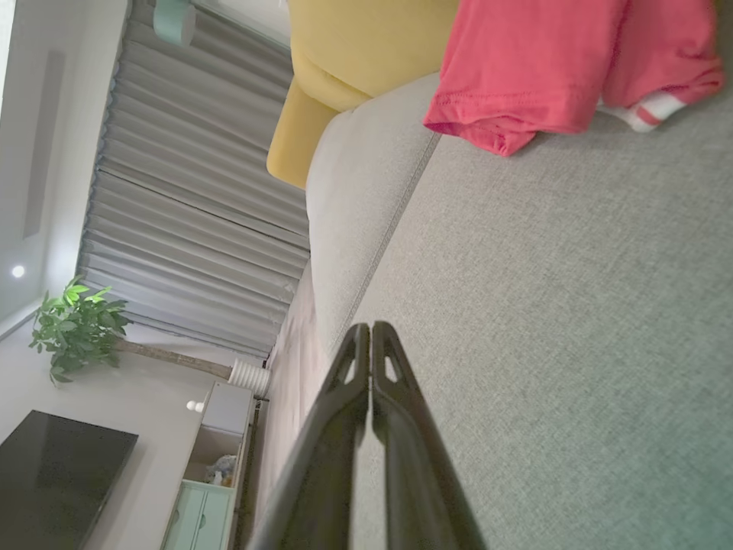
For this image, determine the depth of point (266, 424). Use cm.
About 292.6 cm.
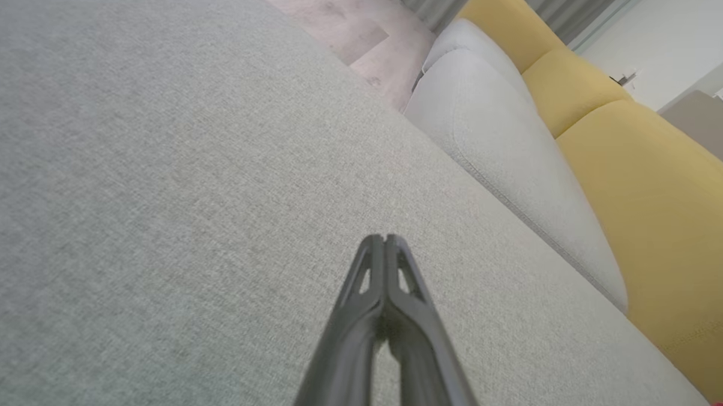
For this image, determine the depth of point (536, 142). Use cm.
About 91.8 cm.
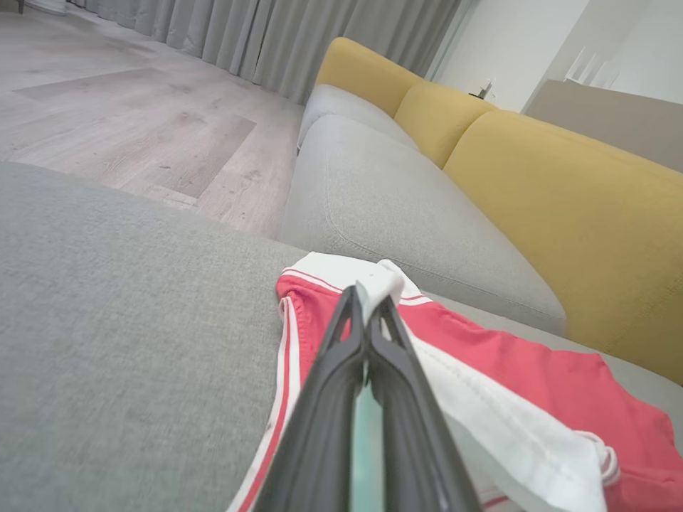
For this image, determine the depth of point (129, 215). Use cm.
About 30.9 cm.
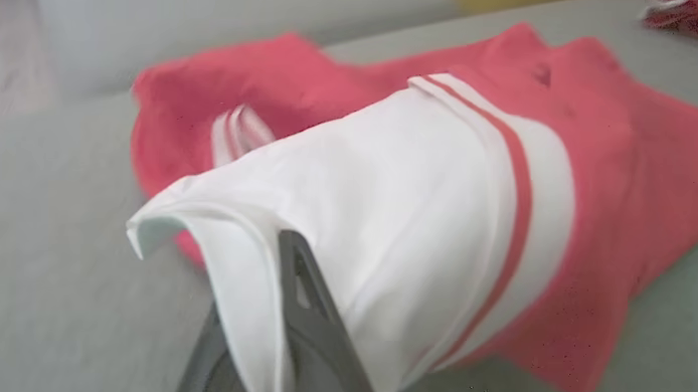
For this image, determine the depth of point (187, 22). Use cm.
About 58.0 cm.
